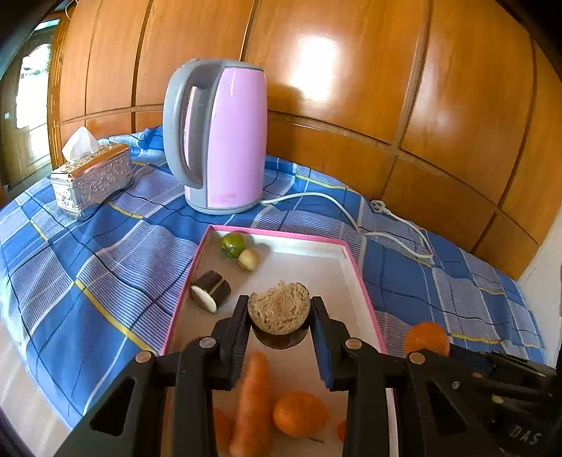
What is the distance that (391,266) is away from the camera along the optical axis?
1.033ft

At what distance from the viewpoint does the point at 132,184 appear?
1.269ft

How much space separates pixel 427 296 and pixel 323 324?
11.73 inches

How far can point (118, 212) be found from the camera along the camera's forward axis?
0.311 meters

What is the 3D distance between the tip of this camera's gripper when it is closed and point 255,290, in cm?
10.8

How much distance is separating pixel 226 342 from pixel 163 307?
0.486 feet

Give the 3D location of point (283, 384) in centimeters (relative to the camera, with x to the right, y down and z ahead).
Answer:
(0.4, 12.0, 15.8)

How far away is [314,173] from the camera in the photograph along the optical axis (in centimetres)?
47.4

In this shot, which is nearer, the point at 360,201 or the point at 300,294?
the point at 300,294

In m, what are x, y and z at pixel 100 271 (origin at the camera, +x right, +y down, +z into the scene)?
(-0.222, 0.034, 0.200)

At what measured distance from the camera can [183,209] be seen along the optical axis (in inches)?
13.35

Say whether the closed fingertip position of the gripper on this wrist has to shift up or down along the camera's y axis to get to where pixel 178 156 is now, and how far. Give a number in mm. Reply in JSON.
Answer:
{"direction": "up", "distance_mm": 143}

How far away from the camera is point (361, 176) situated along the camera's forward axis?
1.530 ft

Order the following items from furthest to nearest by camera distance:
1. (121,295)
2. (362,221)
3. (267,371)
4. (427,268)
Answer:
(362,221) > (427,268) > (121,295) > (267,371)

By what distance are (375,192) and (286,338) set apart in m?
0.478

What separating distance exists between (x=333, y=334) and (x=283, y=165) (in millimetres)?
443

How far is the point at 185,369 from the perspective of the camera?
0.203 ft

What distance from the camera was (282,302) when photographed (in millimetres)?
106

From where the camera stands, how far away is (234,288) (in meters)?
0.231

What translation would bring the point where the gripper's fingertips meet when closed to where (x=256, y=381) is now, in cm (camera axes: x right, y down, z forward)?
(-1.6, 6.7, 0.6)

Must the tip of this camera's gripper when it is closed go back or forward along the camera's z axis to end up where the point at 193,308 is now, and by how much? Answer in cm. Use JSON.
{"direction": "forward", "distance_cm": 6.2}

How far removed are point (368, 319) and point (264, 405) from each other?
13.6 centimetres

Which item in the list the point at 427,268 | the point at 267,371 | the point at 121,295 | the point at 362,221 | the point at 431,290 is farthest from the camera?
the point at 362,221

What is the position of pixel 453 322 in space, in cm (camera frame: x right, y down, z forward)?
(28.7, 12.7, 24.9)

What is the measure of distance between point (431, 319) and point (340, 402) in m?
0.204

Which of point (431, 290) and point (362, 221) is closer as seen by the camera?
point (431, 290)
